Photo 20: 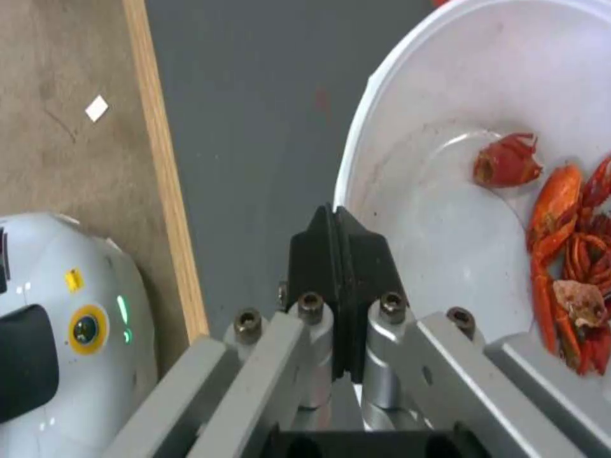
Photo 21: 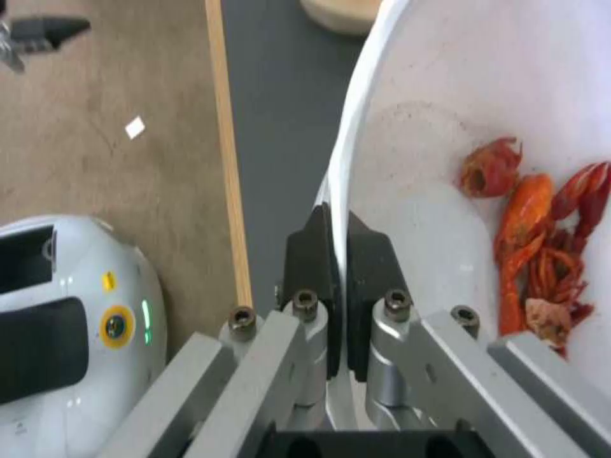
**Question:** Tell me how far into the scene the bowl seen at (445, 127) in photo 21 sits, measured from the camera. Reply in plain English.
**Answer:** That's 198 millimeters.

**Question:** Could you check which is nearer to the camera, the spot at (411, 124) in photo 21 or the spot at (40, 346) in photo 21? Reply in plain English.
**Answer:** It's the spot at (411, 124) in photo 21.

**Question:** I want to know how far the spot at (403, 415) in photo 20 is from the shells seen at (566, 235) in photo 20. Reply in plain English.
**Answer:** Approximately 212 millimeters.

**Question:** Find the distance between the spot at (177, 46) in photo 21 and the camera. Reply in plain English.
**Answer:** Depth: 1230 millimeters.

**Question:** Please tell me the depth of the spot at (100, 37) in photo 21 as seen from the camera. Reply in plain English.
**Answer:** Depth: 1203 millimeters.

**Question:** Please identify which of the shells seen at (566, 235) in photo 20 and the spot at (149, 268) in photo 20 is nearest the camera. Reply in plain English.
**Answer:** Should be the shells seen at (566, 235) in photo 20.

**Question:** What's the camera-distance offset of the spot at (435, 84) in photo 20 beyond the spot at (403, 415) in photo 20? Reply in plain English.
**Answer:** About 111 millimeters further away.

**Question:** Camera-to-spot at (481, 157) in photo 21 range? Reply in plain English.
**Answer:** Approximately 209 millimeters.

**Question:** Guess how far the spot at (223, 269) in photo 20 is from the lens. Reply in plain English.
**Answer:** I'd estimate 237 millimeters.

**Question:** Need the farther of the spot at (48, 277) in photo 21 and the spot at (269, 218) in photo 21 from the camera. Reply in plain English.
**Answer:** That's the spot at (48, 277) in photo 21.

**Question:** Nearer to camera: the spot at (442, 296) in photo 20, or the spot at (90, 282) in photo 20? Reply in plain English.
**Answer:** That's the spot at (442, 296) in photo 20.

